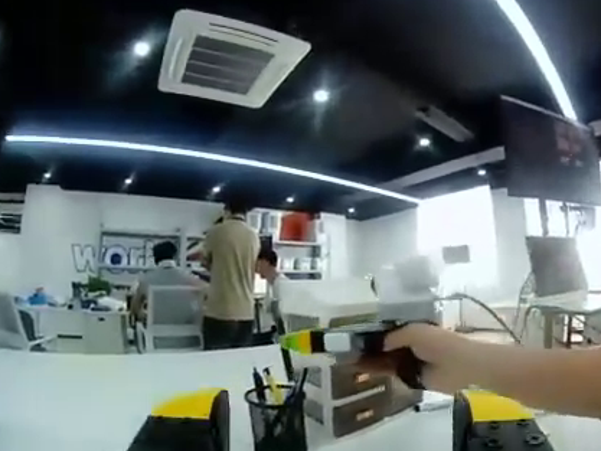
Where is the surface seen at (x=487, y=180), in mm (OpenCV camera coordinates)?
(3238, -847, 4569)

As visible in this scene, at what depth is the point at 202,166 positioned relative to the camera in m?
4.577

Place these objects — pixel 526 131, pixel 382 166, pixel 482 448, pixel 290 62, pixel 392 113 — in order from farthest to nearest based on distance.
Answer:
1. pixel 382 166
2. pixel 392 113
3. pixel 290 62
4. pixel 526 131
5. pixel 482 448

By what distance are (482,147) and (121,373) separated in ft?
15.398

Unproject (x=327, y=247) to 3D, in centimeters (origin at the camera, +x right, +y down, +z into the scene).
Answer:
(54.9, 43.6, 611.3)

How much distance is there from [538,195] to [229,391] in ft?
3.525

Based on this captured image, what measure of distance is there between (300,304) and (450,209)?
5417 millimetres

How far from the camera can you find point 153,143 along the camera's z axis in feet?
11.209

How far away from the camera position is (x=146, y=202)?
4776 millimetres

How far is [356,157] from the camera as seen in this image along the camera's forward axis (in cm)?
453.7

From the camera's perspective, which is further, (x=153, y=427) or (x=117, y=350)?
(x=117, y=350)

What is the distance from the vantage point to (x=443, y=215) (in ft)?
17.111

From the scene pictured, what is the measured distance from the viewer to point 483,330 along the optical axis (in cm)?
415.7

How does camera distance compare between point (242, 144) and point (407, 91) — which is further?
point (242, 144)

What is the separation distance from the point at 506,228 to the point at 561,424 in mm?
4987

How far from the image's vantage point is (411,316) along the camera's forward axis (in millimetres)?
290

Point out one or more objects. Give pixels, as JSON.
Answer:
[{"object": "white desk", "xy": [33, 417]}, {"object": "black mesh pen cup", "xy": [278, 428]}]

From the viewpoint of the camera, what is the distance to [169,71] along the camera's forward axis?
73.51 inches
